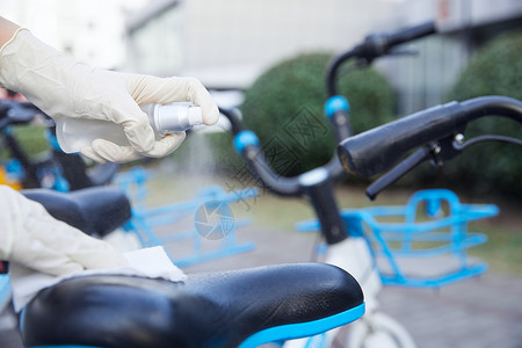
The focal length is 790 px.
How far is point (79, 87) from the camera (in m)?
0.63
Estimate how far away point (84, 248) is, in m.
0.61
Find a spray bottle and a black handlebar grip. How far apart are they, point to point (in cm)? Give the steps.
Spray bottle: at (115, 131), depth ≈ 65.5 cm
Black handlebar grip: at (397, 139), depth ≈ 74.2 cm
Difference in the image plane ≈ 24.7 cm
Depth difference = 74.2 − 65.5 = 8.7 cm
Straight-line distance = √(difference in the image plane² + depth difference²) = √(24.7² + 8.7²) = 26.2 cm
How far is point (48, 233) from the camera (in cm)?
59.4
